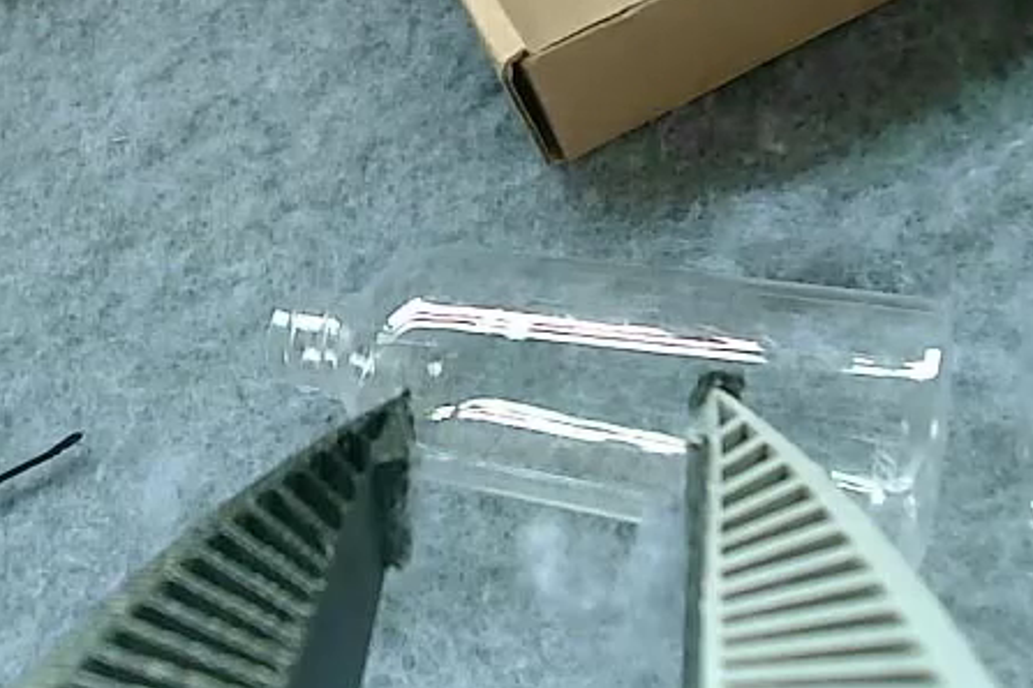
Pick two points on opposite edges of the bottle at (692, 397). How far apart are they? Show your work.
Actual size ≈ 12.8 cm
Endpoints: (269, 336), (942, 434)
Apparent size = √((942 − 269)² + (434 − 336)²) = 680 px
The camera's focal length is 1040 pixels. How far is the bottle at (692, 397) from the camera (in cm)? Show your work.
Depth = focal length × actual size ÷ apparent size = 1040 × 12.8 ÷ 680 = 19.6 cm
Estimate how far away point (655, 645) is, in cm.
17.8
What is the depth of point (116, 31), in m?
0.259
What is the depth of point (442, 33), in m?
0.229
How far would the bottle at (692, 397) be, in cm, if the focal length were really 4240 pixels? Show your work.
Depth = focal length × actual size ÷ apparent size = 4240 × 12.8 ÷ 680 = 79.8 cm
